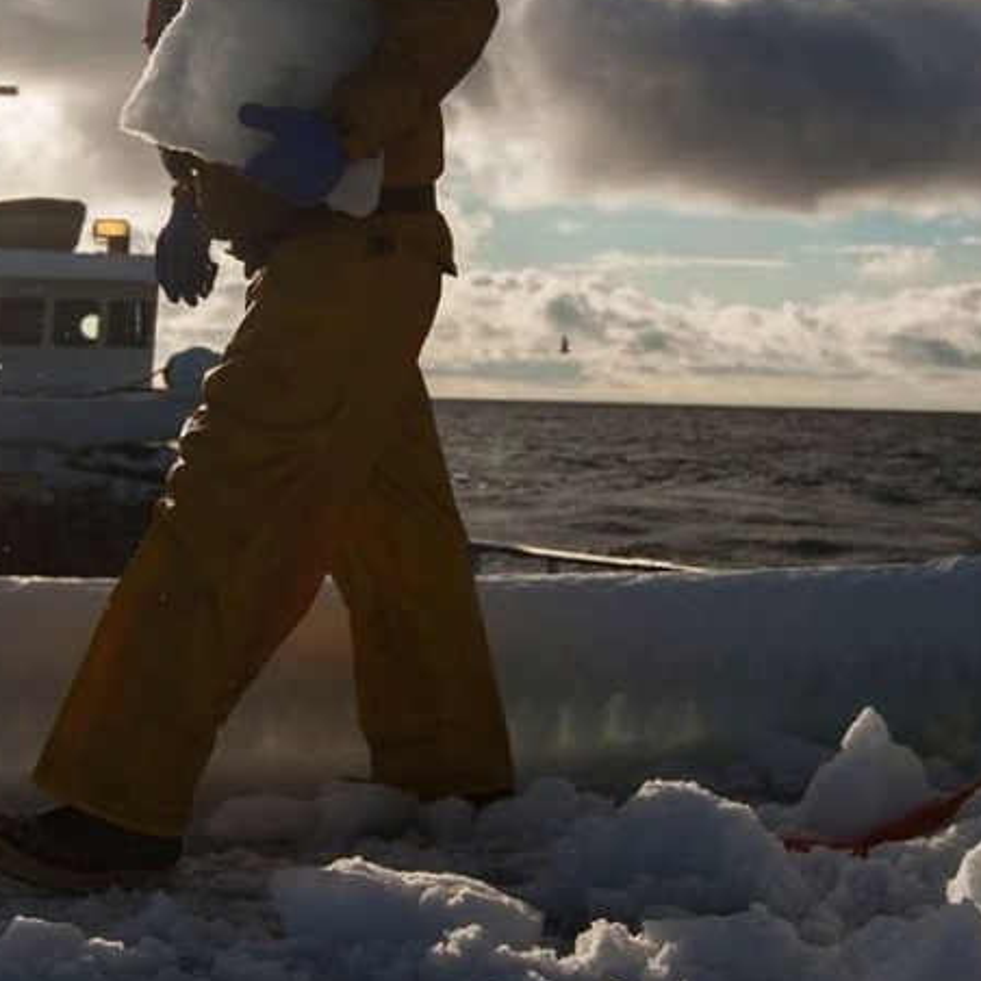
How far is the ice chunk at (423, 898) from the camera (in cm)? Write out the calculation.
Edge pixels: (273, 907), (536, 910)
Physical size ≈ 28.6 cm
Apparent size = √((536 - 273)² + (910 - 907)²) = 263 px
Focal length ≈ 1890 px
Distance from the camera = focal length · physical size / apparent size = 1890 · 28.6 / 263 = 205.5 cm
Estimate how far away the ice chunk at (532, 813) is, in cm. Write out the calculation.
Edge pixels: (480, 844), (586, 789)
Physical size ≈ 18.3 cm
Apparent size = √((586 - 480)² + (844 - 789)²) = 119 px
Distance from the camera = focal length · physical size / apparent size = 1890 · 18.3 / 119 = 290.6 cm
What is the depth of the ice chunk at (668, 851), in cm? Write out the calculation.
Edge pixels: (536, 886), (798, 872)
Physical size ≈ 32.5 cm
Apparent size = √((798 - 536)² + (886 - 872)²) = 262 px
Distance from the camera = focal length · physical size / apparent size = 1890 · 32.5 / 262 = 234.4 cm
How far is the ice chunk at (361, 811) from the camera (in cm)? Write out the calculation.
Edge pixels: (317, 810), (416, 810)
Physical size ≈ 15.4 cm
Apparent size = 416 - 317 = 99 px
Distance from the camera = focal length · physical size / apparent size = 1890 · 15.4 / 99 = 294.0 cm
